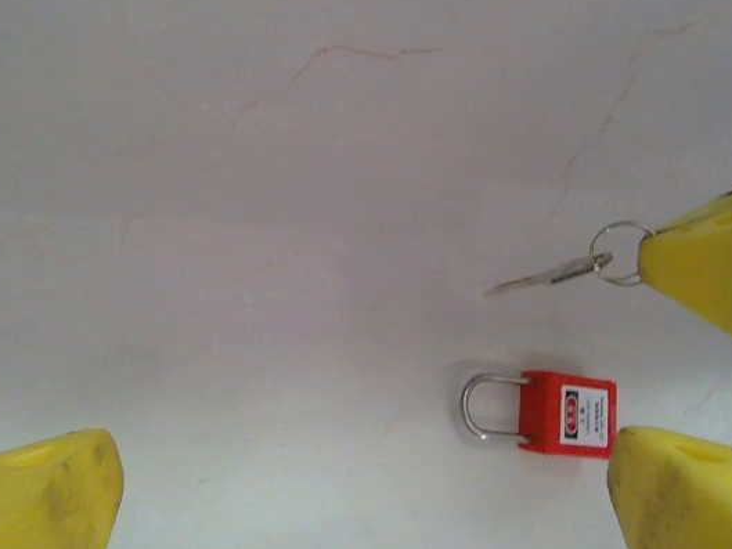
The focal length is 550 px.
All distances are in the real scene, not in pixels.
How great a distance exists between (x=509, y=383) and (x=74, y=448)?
22.3 centimetres

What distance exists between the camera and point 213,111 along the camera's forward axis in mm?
235

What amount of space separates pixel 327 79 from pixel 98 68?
10.1 centimetres

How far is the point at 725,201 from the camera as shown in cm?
17.8

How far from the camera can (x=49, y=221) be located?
7.97 inches

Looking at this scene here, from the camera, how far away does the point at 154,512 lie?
20.3 centimetres

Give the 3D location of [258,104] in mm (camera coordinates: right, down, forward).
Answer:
(-49, -78, 244)

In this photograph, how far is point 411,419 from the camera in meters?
0.251

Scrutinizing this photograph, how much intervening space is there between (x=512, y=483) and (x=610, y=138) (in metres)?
0.212

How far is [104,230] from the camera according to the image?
0.689 ft

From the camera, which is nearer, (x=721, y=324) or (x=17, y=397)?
(x=721, y=324)

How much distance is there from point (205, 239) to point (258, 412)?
0.075m

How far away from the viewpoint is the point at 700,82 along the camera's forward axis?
1.255 feet

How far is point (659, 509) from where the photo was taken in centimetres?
8.2

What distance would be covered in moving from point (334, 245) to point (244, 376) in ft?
0.230

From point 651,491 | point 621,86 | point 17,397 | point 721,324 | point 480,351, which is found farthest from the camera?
point 621,86

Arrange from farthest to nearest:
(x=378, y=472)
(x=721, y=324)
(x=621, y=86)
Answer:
(x=621, y=86) → (x=378, y=472) → (x=721, y=324)

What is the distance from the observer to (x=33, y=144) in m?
0.204

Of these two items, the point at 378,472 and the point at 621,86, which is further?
the point at 621,86

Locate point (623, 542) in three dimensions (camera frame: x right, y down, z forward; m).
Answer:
(0.134, 0.140, 0.290)

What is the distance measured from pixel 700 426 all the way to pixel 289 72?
0.308m

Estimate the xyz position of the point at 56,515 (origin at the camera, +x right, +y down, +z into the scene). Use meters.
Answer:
(-0.044, 0.034, 0.077)

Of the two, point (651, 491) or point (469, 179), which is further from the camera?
point (469, 179)
